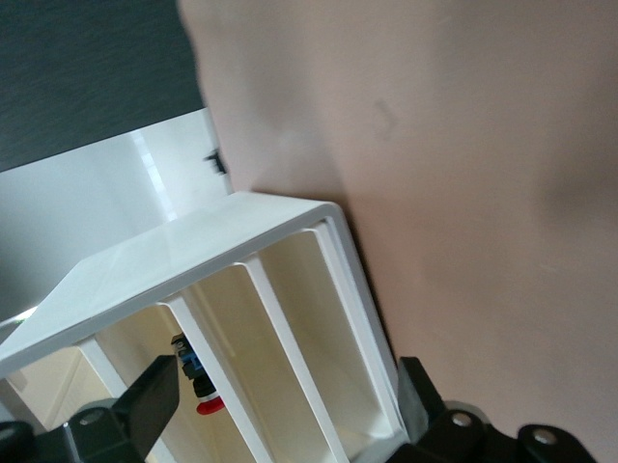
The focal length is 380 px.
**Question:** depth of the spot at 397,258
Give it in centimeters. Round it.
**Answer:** The distance between the lens and the spot at 397,258 is 29cm.

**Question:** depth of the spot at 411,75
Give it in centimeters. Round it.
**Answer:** The distance between the lens and the spot at 411,75 is 19cm.

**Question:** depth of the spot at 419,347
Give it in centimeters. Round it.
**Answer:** The distance between the lens and the spot at 419,347 is 31cm.

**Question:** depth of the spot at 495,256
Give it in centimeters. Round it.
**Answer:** The distance between the lens and the spot at 495,256 is 19cm.

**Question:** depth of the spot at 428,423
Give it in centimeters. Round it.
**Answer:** The distance between the lens and the spot at 428,423 is 11cm.

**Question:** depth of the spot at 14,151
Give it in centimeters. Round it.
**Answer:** The distance between the lens and the spot at 14,151 is 220cm.

